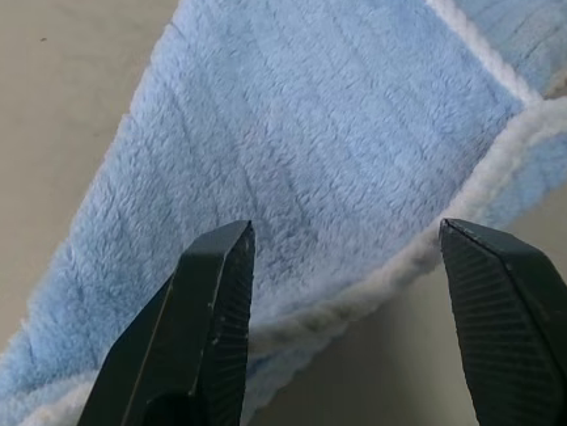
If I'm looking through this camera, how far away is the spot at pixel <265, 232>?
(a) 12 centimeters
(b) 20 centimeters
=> a
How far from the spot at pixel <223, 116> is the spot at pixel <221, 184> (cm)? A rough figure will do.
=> 2 centimeters.
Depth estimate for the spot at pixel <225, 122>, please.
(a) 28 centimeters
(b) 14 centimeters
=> b
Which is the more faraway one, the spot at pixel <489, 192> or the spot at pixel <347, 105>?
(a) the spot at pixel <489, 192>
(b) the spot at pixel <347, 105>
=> b
